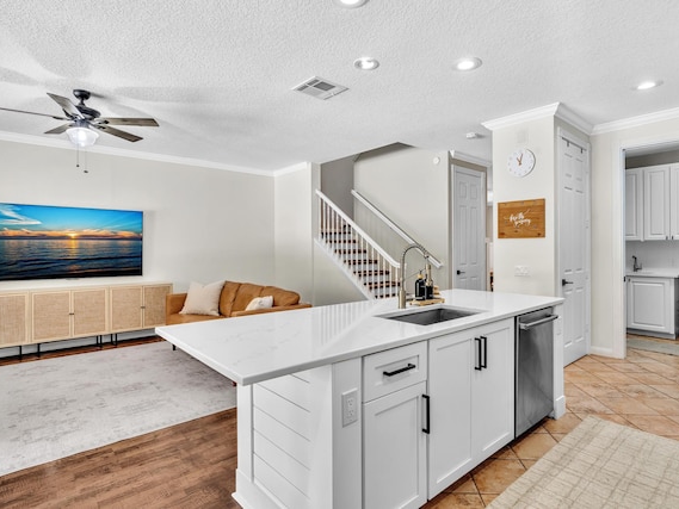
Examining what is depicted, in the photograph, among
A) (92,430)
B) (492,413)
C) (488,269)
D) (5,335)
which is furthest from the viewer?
(488,269)

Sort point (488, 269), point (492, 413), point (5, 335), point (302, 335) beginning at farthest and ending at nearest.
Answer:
point (488, 269) > point (5, 335) > point (492, 413) > point (302, 335)

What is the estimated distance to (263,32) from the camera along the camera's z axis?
251 cm

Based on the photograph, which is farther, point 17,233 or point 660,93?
point 17,233

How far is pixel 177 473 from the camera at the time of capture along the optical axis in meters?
2.24

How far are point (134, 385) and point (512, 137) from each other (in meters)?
4.36

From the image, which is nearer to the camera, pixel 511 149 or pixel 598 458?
pixel 598 458

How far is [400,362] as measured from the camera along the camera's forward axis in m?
1.65

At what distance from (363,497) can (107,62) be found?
322cm

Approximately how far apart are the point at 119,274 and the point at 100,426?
318 cm

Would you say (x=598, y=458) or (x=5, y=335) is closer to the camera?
(x=598, y=458)

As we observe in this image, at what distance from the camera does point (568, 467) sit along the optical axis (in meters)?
2.14

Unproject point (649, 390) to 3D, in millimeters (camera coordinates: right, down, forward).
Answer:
(2600, 1139, 3268)

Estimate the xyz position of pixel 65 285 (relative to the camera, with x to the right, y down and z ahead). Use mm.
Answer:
(-3497, 396, 5221)

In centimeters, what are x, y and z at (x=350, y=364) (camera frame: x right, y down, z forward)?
(4, 40, 146)

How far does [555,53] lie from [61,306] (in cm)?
565

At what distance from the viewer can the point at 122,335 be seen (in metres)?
5.62

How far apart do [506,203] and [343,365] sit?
3266mm

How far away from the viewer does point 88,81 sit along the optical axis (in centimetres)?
326

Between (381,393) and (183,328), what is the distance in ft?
3.17

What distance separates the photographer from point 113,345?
17.7ft

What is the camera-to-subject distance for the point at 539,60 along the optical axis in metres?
2.80

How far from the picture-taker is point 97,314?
5.10 metres
